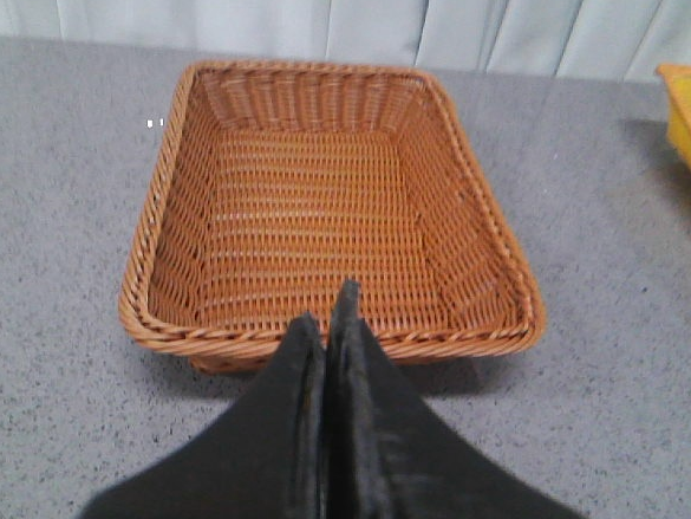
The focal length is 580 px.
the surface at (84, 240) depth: 43.7 cm
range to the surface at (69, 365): 35.8 cm
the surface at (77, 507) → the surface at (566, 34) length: 71.7 cm
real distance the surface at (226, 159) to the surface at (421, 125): 18.1 cm
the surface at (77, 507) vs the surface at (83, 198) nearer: the surface at (77, 507)
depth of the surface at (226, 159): 51.4 cm
